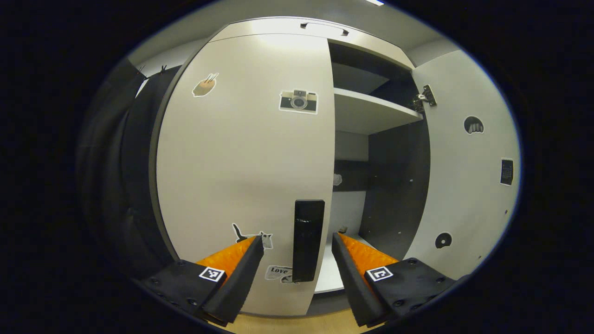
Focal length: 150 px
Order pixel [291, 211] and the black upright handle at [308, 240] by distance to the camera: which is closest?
black upright handle at [308, 240]
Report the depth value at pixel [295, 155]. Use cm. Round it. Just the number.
17
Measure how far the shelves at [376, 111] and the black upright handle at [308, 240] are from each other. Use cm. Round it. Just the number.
30
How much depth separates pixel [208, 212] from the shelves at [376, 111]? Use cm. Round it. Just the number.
10
